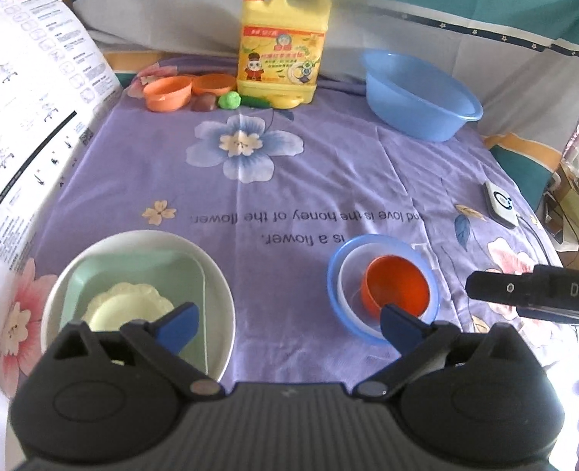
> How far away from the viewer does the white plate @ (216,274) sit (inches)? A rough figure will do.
I'd say 9 inches.
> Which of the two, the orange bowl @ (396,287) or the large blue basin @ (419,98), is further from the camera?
the large blue basin
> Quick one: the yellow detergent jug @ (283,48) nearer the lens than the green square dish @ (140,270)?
Nope
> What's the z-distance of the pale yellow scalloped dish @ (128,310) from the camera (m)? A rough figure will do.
Close to 0.21 meters.
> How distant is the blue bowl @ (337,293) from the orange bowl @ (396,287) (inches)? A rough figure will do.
Around 3 inches.
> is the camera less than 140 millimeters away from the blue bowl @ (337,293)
Nope
